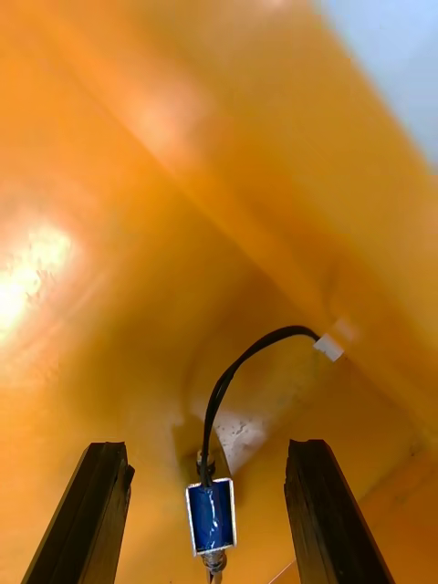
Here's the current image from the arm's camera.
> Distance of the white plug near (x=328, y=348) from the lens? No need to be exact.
12 centimetres
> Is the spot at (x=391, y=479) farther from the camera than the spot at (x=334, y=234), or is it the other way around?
the spot at (x=391, y=479)
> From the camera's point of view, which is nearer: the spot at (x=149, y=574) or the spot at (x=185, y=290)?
the spot at (x=185, y=290)
